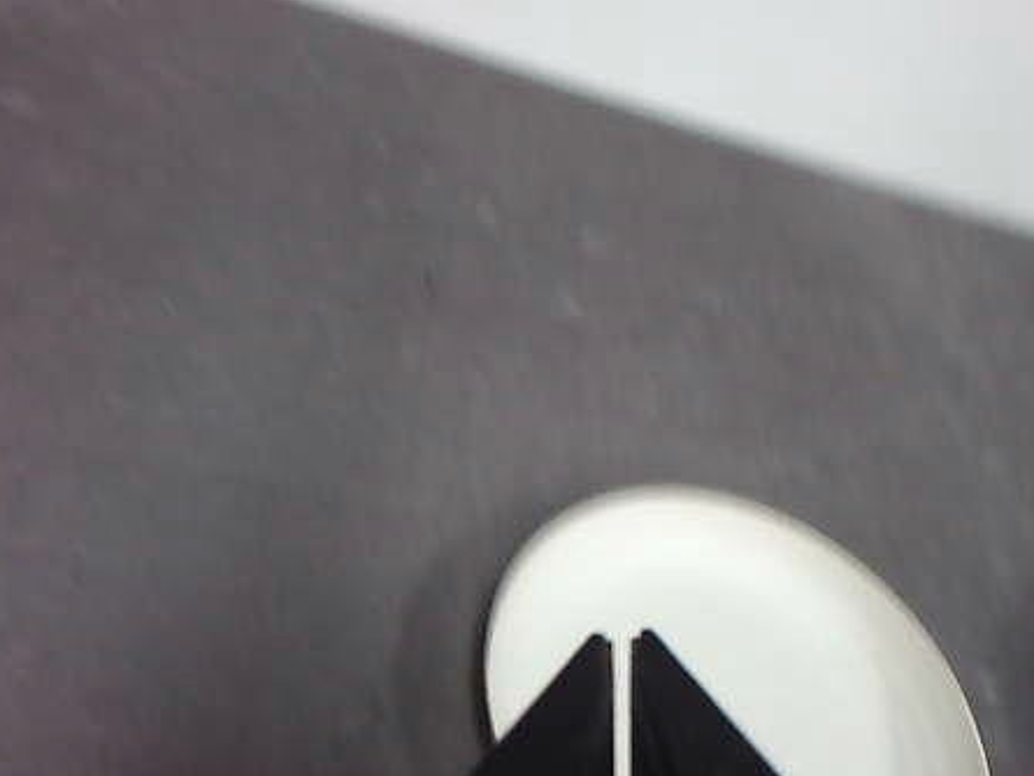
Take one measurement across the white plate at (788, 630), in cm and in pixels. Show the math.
True size ≈ 20.1 cm
Edge pixels: (510, 569), (986, 768)
Size in the image = √((986 - 510)² + (768 - 569)²) = 516 px
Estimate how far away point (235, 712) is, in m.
0.342
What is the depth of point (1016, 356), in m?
0.715
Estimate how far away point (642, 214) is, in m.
0.664
